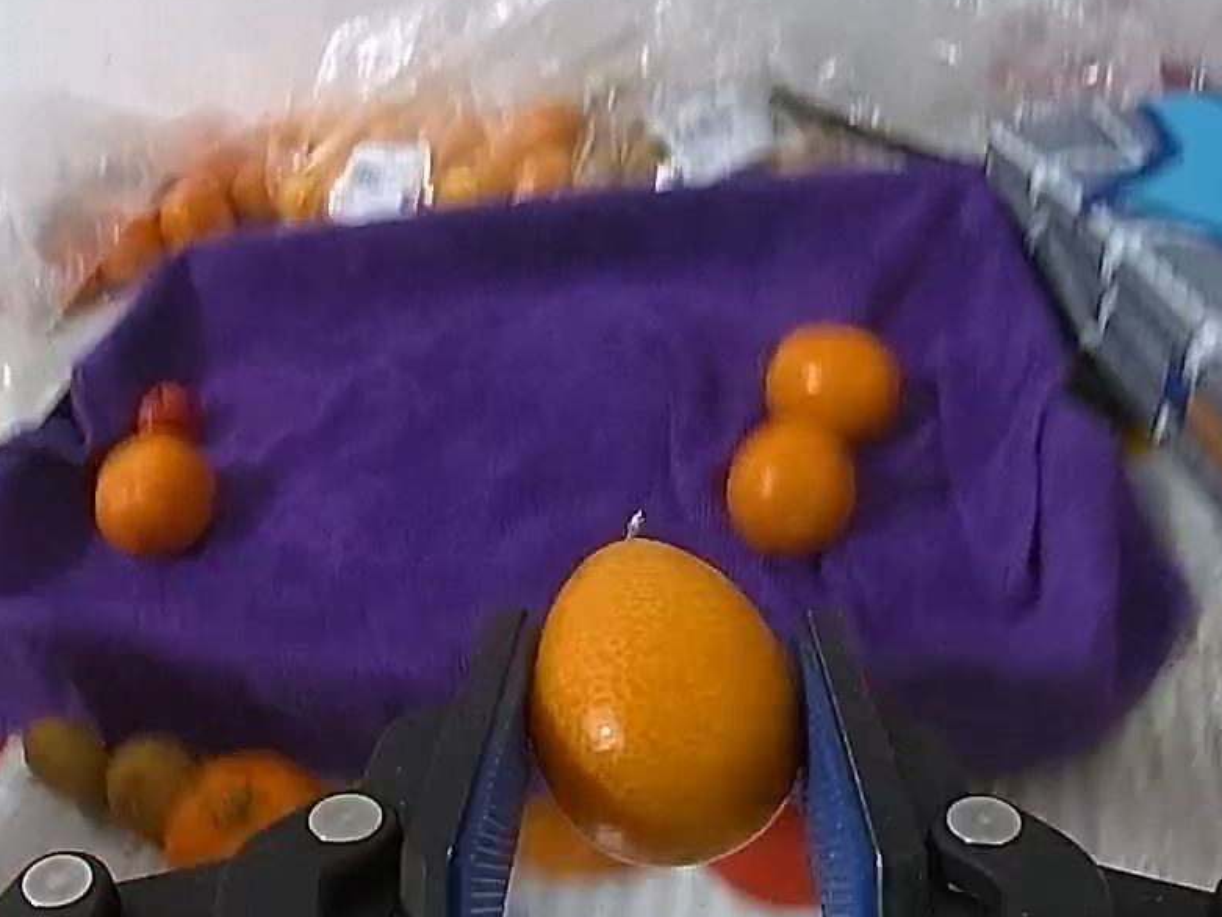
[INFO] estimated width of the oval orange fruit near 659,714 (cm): 3.1
